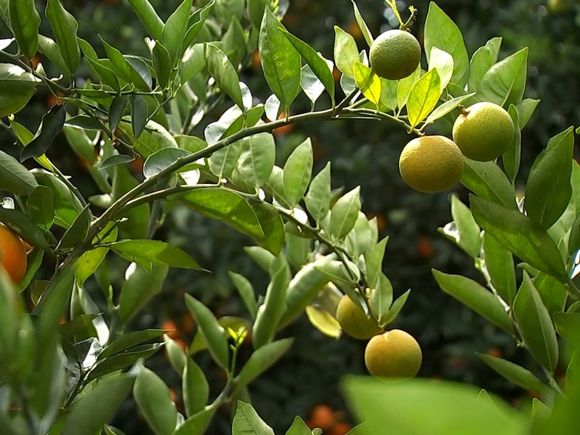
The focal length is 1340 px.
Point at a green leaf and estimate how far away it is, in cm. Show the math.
Position in the image: (279, 60)
Edges: (266, 6), (289, 106)
Apparent span = √((289 − 266)² + (106 − 6)²) = 103 px
Physical span ≈ 9.2 cm
Distance = focal length × physical span ÷ apparent span = 1340 × 9.2 ÷ 103 = 119.7 cm
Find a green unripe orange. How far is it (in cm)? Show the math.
Position in the image: (483, 132)
Edges: (456, 144), (511, 118)
Apparent span = √((511 − 456)² + (144 − 118)²) = 61 px
Physical span ≈ 5.2 cm
Distance = focal length × physical span ÷ apparent span = 1340 × 5.2 ÷ 61 = 114.2 cm
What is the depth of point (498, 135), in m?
1.143
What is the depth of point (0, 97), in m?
1.308
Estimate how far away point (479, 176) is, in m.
1.238
